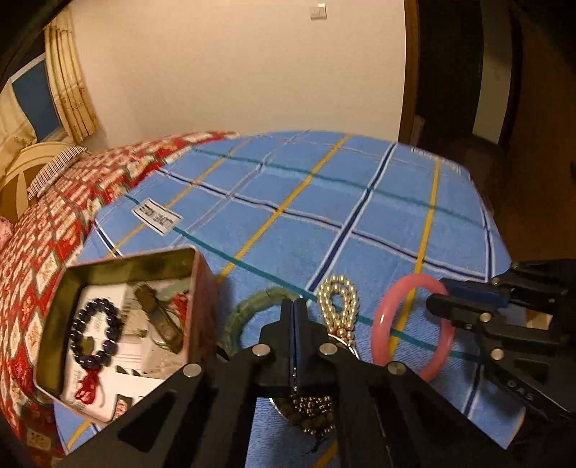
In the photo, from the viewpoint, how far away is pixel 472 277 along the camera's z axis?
15.3 centimetres

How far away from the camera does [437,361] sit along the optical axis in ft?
0.388

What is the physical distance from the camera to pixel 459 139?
58.28 inches

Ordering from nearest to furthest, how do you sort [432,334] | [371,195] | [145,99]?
[432,334], [371,195], [145,99]

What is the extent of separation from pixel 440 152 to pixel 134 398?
225.8 centimetres

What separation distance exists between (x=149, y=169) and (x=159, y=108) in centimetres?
168.1

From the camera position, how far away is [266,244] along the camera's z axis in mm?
216

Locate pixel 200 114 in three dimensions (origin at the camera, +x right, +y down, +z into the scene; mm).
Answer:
(-675, -1008, 1347)

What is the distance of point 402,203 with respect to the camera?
0.752 ft

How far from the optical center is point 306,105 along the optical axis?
107.9 centimetres

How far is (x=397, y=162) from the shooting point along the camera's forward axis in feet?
0.911

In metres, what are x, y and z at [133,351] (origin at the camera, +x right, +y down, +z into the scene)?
(-0.139, 0.092, 0.145)

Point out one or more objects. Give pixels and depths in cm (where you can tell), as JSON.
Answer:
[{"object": "translucent green beaded bracelet", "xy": [248, 306]}, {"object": "blue plaid blanket", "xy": [324, 201], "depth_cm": 24.6}, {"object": "red tassel", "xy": [88, 387]}, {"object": "open rectangular metal tin", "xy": [202, 288], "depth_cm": 15.0}]

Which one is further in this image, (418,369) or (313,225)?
(313,225)

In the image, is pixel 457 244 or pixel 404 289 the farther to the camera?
pixel 457 244

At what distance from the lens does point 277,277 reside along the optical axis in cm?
19.1

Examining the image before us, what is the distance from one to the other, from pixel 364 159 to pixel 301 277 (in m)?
0.211

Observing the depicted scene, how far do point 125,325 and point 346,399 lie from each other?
0.681 feet
